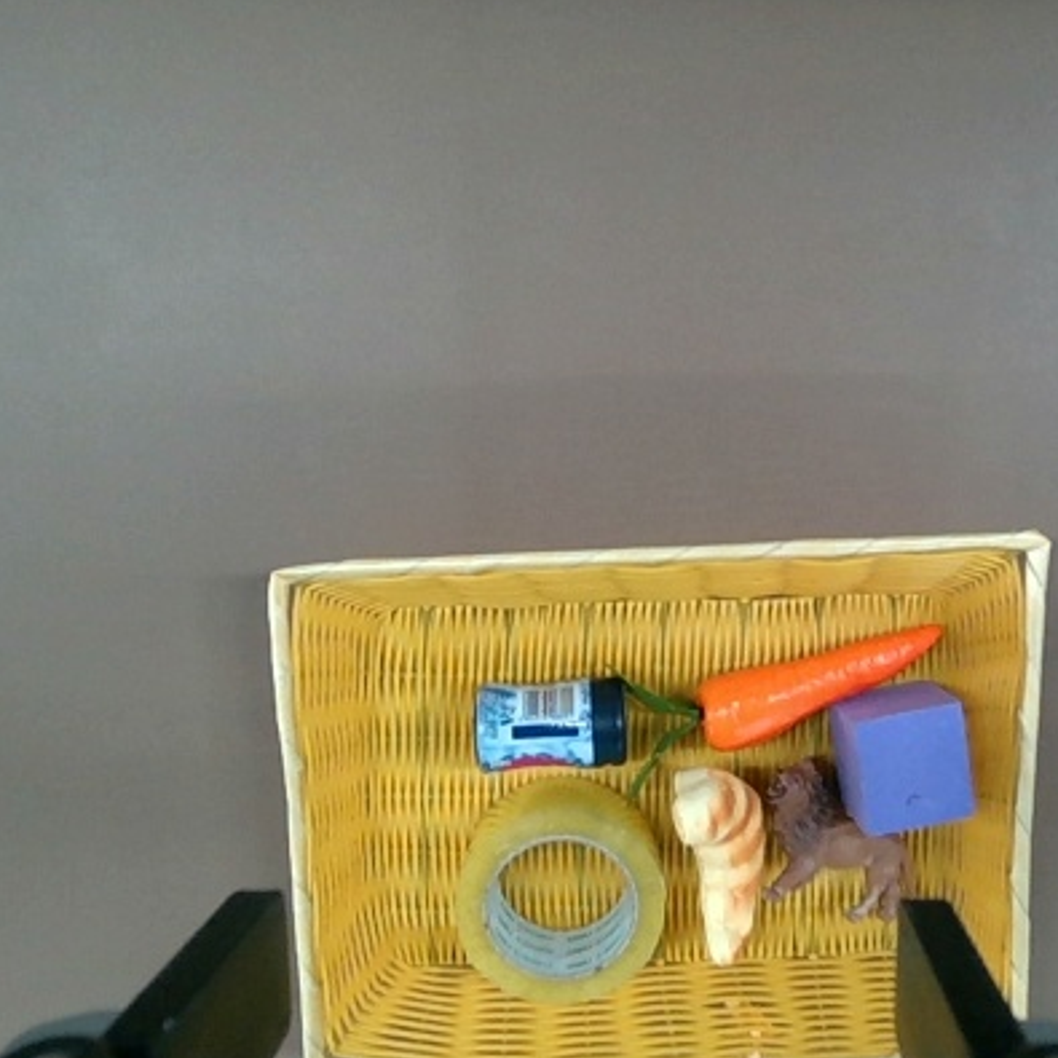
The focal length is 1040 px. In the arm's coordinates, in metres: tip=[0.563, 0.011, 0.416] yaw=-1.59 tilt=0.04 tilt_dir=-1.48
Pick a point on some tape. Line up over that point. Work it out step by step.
Tape: at (561, 968)
Spot straight below the gripper: (611, 581)
Offset right in the image ≈ -0.032 m
Offset up in the image ≈ -0.213 m
Image right, in the arm's axes = (cos(yaw), sin(yaw)) = (cos(-1.59), sin(-1.59)) = (-0.019, -1.000)
Image up, in the arm's axes = (-sin(yaw), cos(yaw)) = (1.000, -0.019)
Move = offset right × image right + offset up × image up = -0.032 × (-0.019, -1.000) + (-0.213) × (1.000, -0.019) = (-0.212, 0.036) m
New position = tip + move = (0.563, 0.011) + (-0.212, 0.036) = (0.351, 0.047) m
Length of the move = √((-0.212)² + 0.036²) = 0.215 m
Lined up to begin with (within 0.02 m)? 0.215 ≥ 0.02, so no
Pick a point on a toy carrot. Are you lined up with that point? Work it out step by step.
Toy carrot: at (751, 703)
Spot straight below the gripper: (611, 581)
Offset right in the image ≈ 0.073 m
Offset up in the image ≈ -0.069 m
Image right, in the arm's axes = (cos(yaw), sin(yaw)) = (cos(-1.59), sin(-1.59)) = (-0.019, -1.000)
Image up, in the arm's axes = (-sin(yaw), cos(yaw)) = (1.000, -0.019)
Move = offset right × image right + offset up × image up = 0.073 × (-0.019, -1.000) + (-0.069) × (1.000, -0.019) = (-0.070, -0.072) m
New position = tip + move = (0.563, 0.011) + (-0.070, -0.072) = (0.493, -0.061) m
Length of the move = √((-0.070)² + (-0.072)²) = 0.100 m
Lined up (within 0.02 m)? 0.100 ≥ 0.02, so no
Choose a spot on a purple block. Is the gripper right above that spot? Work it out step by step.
Purple block: at (898, 740)
Spot straight below the gripper: (611, 581)
Offset right in the image ≈ 0.146 m
Offset up in the image ≈ -0.082 m
Image right, in the arm's axes = (cos(yaw), sin(yaw)) = (cos(-1.59), sin(-1.59)) = (-0.019, -1.000)
Image up, in the arm's axes = (-sin(yaw), cos(yaw)) = (1.000, -0.019)
Move = offset right × image right + offset up × image up = 0.146 × (-0.019, -1.000) + (-0.082) × (1.000, -0.019) = (-0.085, -0.144) m
New position = tip + move = (0.563, 0.011) + (-0.085, -0.144) = (0.478, -0.133) m
Length of the move = √((-0.085)² + (-0.144)²) = 0.167 m
Lined up (within 0.02 m)? 0.167 ≥ 0.02, so no
